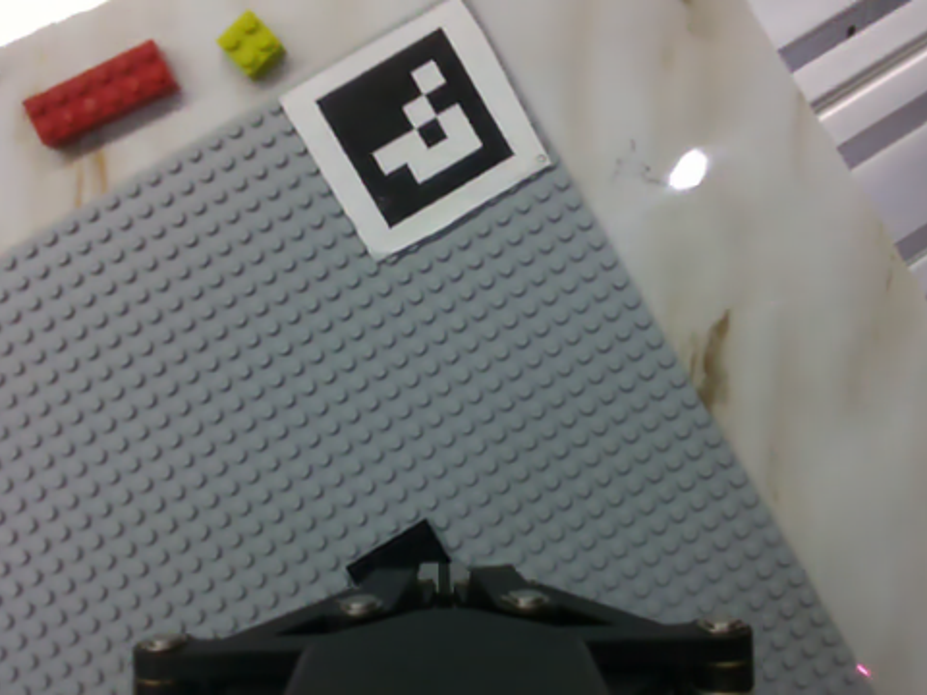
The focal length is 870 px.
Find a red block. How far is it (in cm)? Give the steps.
Position in the image: (130, 80)
Edges: (35, 127), (165, 65)
Size in the image = √((165 − 35)² + (127 − 65)²) = 144 px
Physical size ≈ 4.7 cm
Distance from the camera = focal length × physical size ÷ size in the image = 870 × 4.7 ÷ 144 = 28.4 cm
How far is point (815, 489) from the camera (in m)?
0.307
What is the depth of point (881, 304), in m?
0.308
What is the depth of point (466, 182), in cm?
30.0
